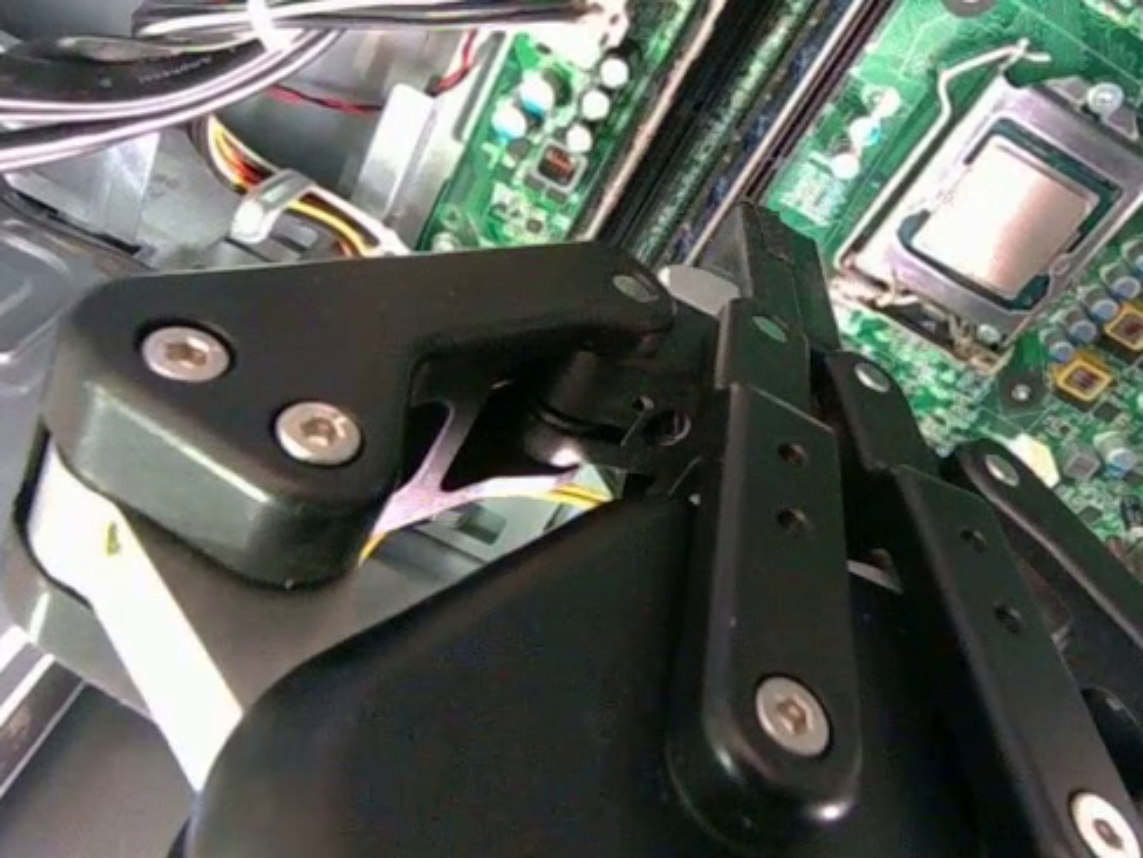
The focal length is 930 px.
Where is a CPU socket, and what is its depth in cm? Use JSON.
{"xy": [1013, 193], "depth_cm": 21.1}
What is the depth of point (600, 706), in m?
0.067
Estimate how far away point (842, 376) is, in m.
0.128
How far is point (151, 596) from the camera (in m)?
0.070
